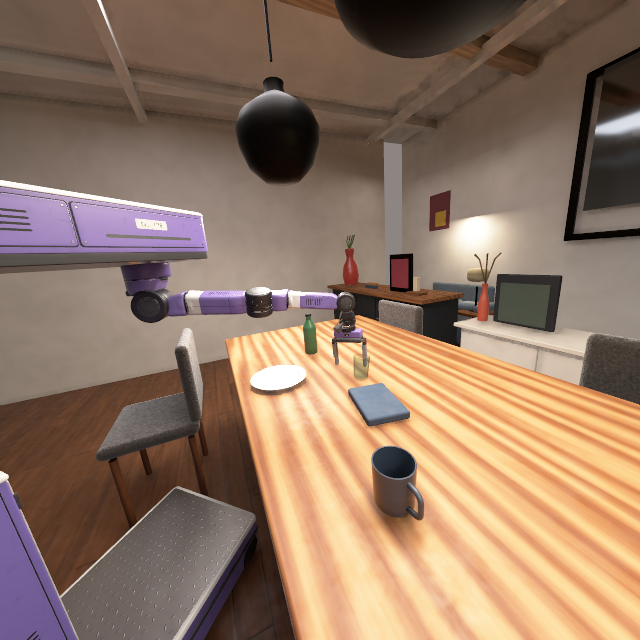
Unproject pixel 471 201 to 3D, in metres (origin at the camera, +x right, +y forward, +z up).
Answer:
(1.938, 3.268, 1.516)

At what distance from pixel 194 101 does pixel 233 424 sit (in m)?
3.305

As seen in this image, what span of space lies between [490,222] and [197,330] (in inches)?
155.52

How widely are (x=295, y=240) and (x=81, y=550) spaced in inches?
136.18

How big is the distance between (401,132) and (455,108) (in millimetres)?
754

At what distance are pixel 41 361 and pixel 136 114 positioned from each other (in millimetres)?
2844

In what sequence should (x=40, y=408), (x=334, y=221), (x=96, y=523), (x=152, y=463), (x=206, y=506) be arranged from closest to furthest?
1. (x=206, y=506)
2. (x=96, y=523)
3. (x=152, y=463)
4. (x=40, y=408)
5. (x=334, y=221)

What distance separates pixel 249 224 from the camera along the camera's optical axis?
11.258 ft

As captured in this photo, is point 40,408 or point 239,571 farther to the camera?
point 40,408

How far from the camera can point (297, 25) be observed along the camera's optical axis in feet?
6.330

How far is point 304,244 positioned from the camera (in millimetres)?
3783

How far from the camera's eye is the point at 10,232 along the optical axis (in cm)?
45.5

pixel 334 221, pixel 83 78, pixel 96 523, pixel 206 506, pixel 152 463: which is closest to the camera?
pixel 206 506

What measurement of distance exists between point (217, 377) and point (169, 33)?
304.8cm

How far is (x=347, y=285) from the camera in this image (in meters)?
3.768

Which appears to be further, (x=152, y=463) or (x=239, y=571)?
(x=152, y=463)

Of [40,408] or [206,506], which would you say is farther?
[40,408]

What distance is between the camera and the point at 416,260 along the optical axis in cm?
428.5

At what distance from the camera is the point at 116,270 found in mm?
2957

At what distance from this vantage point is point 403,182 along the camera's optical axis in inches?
167.99

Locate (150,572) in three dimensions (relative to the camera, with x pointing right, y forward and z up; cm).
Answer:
(-63.7, 96.1, -95.0)

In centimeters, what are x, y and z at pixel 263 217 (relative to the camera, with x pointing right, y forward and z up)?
(-77.1, 348.5, 139.8)

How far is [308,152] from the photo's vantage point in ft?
4.390
